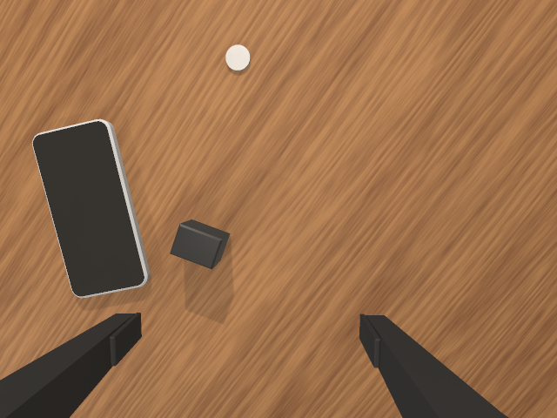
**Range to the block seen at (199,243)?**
21.9 cm

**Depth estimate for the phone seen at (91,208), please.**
24.3 cm

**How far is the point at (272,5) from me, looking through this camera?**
23.0 cm

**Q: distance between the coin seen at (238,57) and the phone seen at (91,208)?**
17.0 cm

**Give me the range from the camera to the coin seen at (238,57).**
23.3 cm

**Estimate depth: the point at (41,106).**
24.6 cm

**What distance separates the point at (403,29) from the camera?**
22.7 cm

